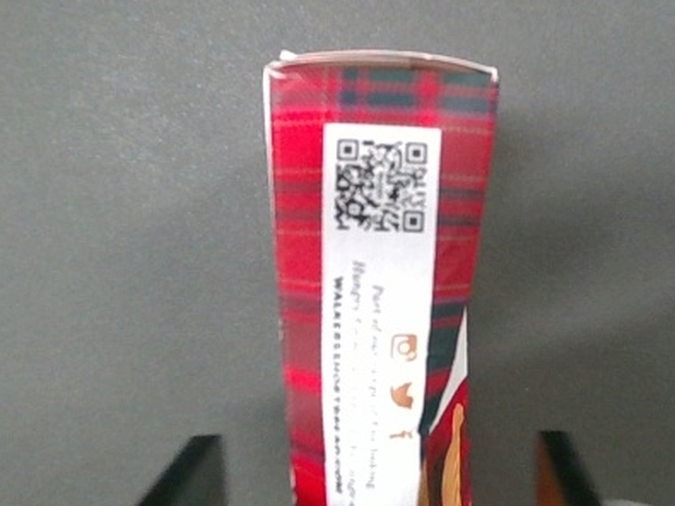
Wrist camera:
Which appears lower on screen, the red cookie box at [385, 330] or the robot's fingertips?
the robot's fingertips

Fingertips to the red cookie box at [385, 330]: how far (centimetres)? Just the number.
6.7

